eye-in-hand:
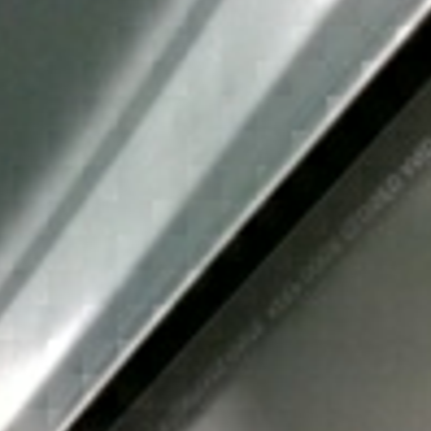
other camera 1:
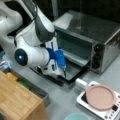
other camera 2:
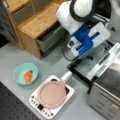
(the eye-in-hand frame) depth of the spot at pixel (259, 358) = 7.5 in
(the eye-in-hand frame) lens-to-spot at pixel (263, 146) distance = 3.6 in
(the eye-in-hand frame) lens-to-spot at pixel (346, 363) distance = 6.7 in
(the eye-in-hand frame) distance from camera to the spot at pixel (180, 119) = 4.3 in
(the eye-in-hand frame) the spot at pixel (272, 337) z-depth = 7.4 in
